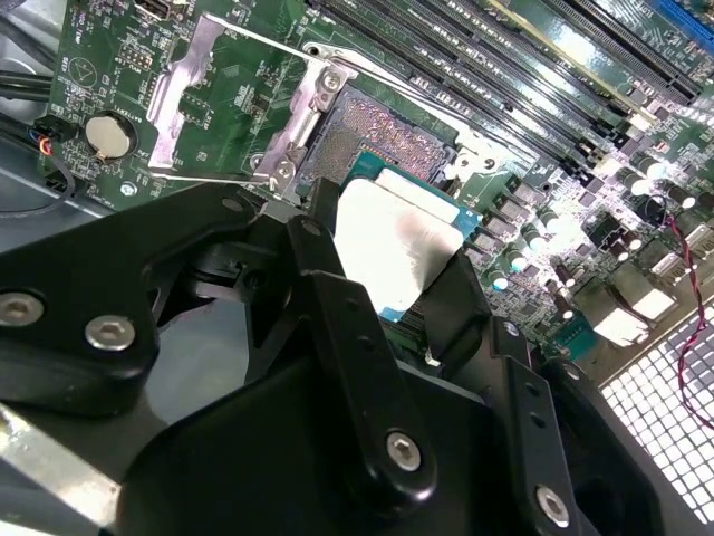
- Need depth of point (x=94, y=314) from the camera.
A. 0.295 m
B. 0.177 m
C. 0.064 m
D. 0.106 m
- C.
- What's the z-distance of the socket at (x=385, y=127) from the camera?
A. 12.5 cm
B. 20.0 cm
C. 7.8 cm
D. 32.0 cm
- B.
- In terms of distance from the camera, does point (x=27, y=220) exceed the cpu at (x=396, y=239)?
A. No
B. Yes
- B.
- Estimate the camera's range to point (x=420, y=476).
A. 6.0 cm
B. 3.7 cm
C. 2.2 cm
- A.
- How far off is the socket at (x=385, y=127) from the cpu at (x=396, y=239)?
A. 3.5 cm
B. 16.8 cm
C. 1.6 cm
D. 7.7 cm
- D.
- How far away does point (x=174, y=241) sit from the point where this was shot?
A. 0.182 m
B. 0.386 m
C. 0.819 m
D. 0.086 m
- D.
